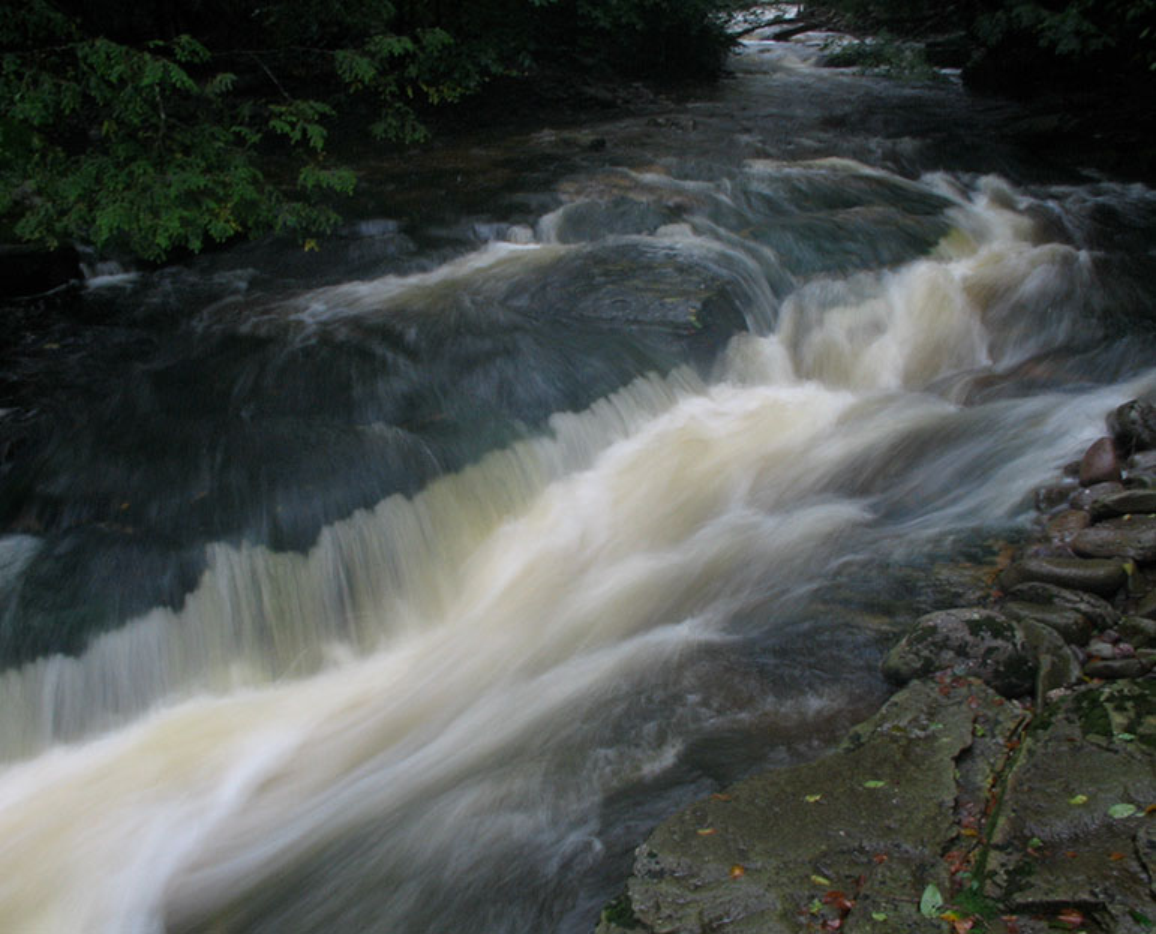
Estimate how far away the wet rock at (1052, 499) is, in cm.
600.8
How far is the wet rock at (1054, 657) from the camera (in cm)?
422.7
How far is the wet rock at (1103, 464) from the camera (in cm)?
598.8
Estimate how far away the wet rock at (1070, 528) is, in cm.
552.7
